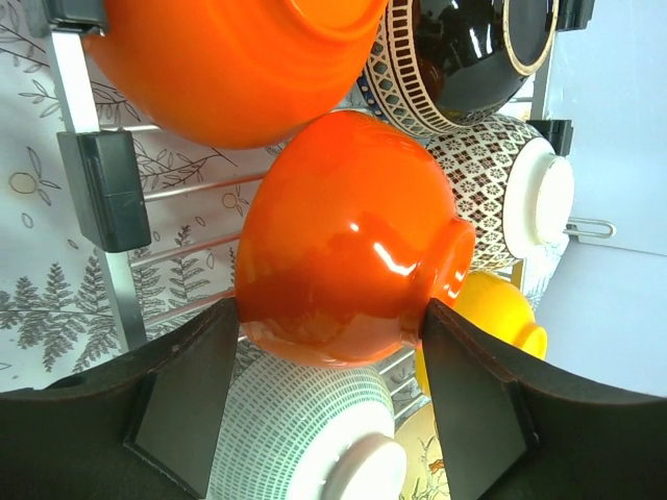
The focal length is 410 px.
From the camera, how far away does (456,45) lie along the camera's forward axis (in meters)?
0.170

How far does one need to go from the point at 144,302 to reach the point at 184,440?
119 millimetres

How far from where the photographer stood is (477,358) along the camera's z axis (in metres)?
0.091

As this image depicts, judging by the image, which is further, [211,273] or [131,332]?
[211,273]

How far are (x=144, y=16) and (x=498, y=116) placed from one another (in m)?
0.212

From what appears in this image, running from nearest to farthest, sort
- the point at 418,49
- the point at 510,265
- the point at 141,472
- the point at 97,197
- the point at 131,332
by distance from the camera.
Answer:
the point at 141,472
the point at 97,197
the point at 131,332
the point at 418,49
the point at 510,265

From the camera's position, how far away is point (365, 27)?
4.68 inches

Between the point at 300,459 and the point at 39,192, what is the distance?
0.494 feet

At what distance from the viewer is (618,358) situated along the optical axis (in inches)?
20.41

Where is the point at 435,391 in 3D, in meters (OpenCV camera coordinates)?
(0.032, 0.043, 0.128)

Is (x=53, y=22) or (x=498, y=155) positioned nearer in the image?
(x=53, y=22)

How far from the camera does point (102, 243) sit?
0.343ft

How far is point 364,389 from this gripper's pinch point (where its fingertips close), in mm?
66

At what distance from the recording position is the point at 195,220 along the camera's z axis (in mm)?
205

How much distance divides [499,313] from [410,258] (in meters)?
0.173

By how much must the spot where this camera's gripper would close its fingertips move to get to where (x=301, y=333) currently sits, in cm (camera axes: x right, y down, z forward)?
(-0.9, 0.7, -1.4)

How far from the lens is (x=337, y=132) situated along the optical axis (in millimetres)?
140

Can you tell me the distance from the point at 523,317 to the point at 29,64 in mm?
300

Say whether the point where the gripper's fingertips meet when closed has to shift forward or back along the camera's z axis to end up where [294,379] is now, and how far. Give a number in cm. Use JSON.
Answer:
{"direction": "forward", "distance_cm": 3.7}

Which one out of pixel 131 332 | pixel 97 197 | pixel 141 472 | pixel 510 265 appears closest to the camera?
pixel 141 472

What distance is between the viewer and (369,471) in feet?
0.586

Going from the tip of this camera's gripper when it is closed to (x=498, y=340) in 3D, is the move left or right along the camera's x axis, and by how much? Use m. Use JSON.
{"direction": "right", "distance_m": 0.043}

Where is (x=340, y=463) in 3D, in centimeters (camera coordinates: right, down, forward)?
(0.3, 9.0, 17.6)

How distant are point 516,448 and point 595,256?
0.647m

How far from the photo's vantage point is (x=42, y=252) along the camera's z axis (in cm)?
16.4

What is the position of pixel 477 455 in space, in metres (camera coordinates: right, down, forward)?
(0.032, 0.045, 0.091)

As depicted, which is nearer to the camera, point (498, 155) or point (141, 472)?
point (141, 472)
